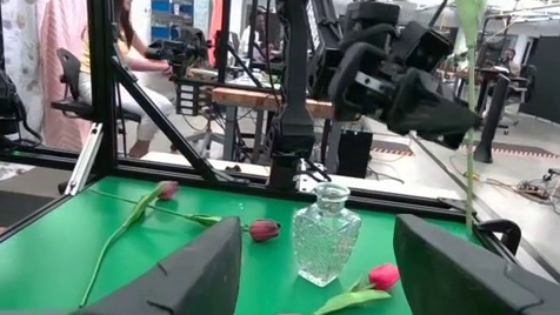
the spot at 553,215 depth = 116.9in
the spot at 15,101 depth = 30.4in
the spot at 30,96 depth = 110.2in
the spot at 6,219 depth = 81.9in
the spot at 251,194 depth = 29.5in
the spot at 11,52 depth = 101.7in
